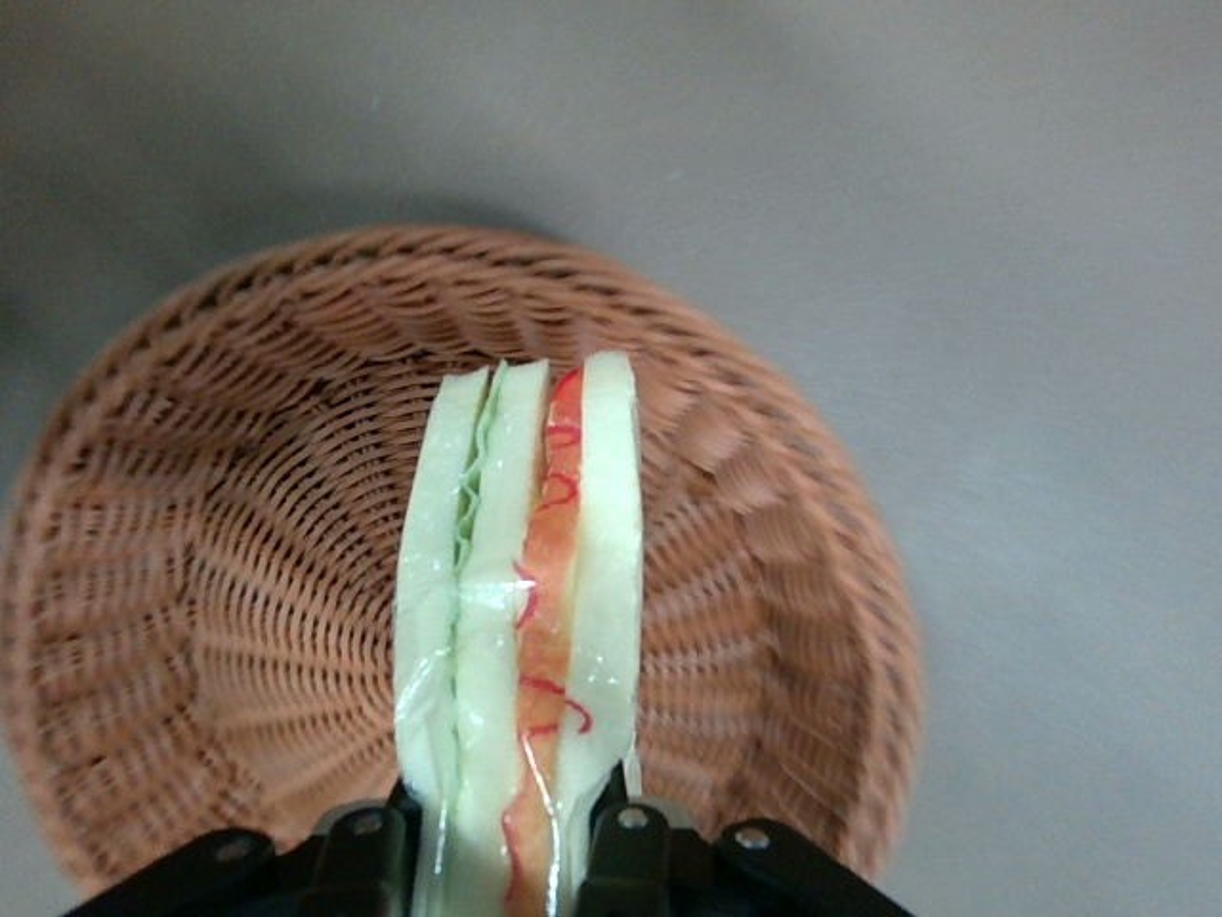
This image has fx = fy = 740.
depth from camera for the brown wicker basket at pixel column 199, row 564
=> 25.8 cm from the camera.
